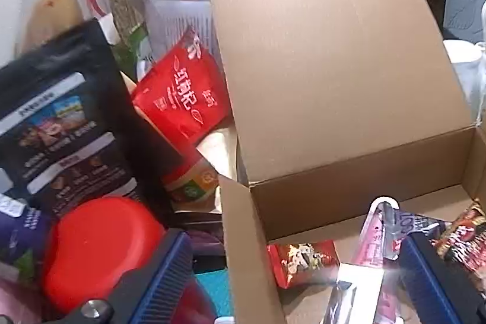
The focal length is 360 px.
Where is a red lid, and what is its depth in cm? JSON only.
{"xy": [107, 236], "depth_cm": 21.5}
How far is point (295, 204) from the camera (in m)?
0.34
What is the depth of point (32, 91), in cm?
22.1
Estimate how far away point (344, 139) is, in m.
0.33
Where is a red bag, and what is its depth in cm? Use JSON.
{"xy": [182, 94], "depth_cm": 42.7}
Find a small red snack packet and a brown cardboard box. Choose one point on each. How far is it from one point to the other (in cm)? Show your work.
Small red snack packet: pixel (298, 263), depth ~ 30.5 cm
Brown cardboard box: pixel (351, 108), depth ~ 33.2 cm
Gap across the image ~ 14.5 cm
Depth gap = 33.2 - 30.5 = 2.7 cm
Distance = sqrt(gap across the image**2 + depth gap**2) = sqrt(14.5**2 + 2.7**2) = 14.7 cm
